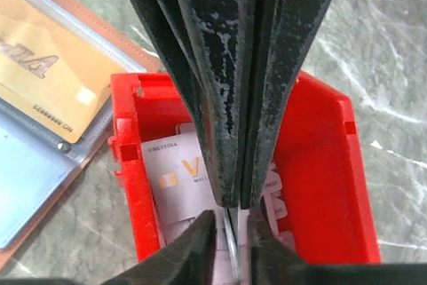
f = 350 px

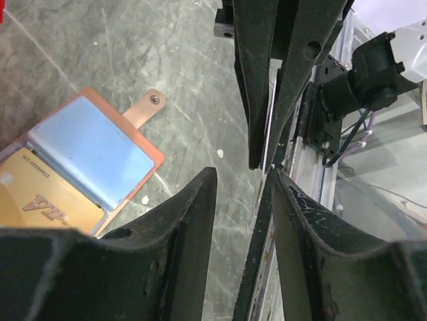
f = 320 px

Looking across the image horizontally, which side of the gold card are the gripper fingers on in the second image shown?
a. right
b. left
a
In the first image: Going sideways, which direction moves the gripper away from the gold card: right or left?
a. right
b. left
a
